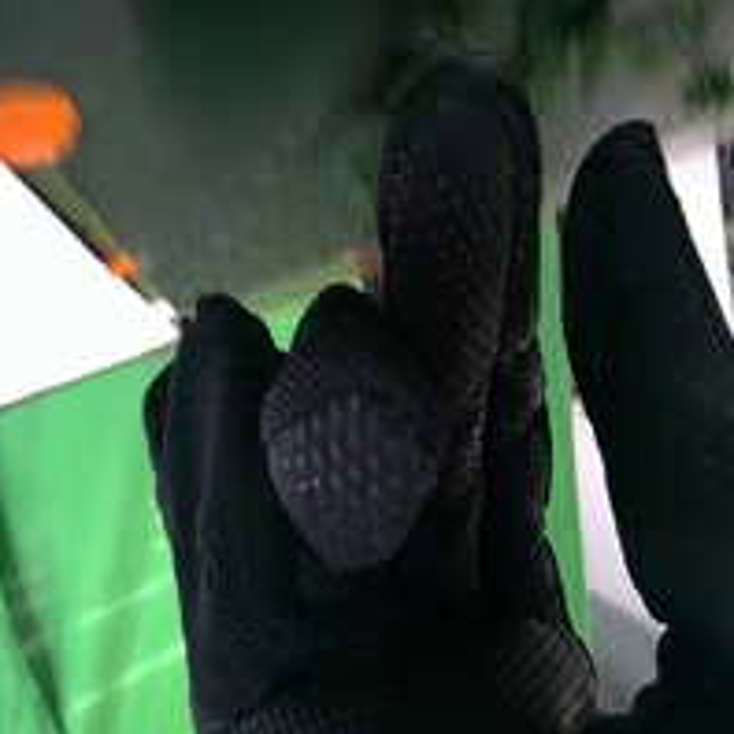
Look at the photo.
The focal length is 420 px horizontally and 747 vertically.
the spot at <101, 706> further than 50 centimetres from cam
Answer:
yes
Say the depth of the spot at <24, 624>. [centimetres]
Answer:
~106.1 centimetres
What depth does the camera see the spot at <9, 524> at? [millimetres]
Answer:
~1061 millimetres
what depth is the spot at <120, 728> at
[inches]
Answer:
~43.5 inches
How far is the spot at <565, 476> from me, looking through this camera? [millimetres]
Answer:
~1414 millimetres
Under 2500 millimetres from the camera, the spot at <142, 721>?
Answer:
yes
